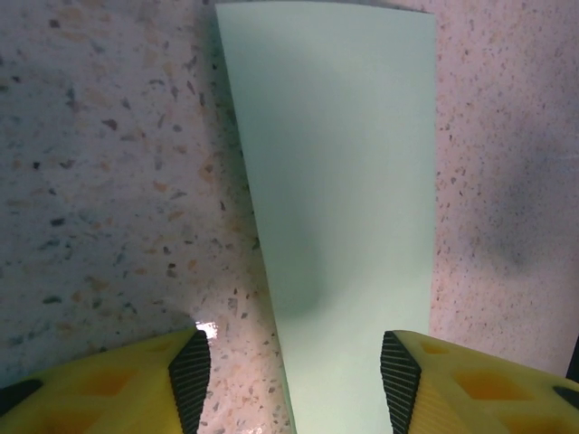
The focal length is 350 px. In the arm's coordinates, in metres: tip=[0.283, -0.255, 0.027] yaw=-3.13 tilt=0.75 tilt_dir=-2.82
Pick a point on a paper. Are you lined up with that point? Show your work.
Paper: at (332, 80)
Spot straight below the gripper: (258, 320)
Offset right in the image: about 0.029 m
Offset up in the image: about 0.069 m
Image right, in the arm's axes = (cos(yaw), sin(yaw)) = (cos(-3.13), sin(-3.13)) = (-1.000, -0.012)
Image up, in the arm's axes = (-sin(yaw), cos(yaw)) = (0.012, -1.000)
Move = offset right * image right + offset up * image up = 0.029 * (-1.000, -0.012) + 0.069 * (0.012, -1.000) = (-0.028, -0.069) m
Goal = tip + move = (0.283, -0.255) + (-0.028, -0.069) = (0.255, -0.324) m
Length of the move = sqrt((-0.028)^2 + (-0.069)^2) = 0.074 m
Lined up (within 0.02 m)? 0.074 >= 0.02, so no
